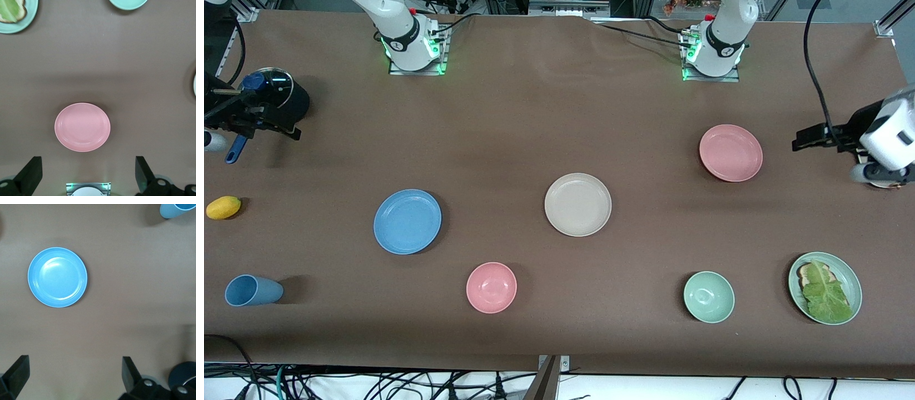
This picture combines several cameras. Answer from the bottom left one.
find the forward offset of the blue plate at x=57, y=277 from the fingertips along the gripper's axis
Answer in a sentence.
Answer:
Looking down the gripper's axis, the fingertips are behind the blue plate at x=57, y=277 by 39.7 cm.
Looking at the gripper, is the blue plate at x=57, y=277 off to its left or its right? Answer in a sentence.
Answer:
With respect to the fingers, the blue plate at x=57, y=277 is located on the left.
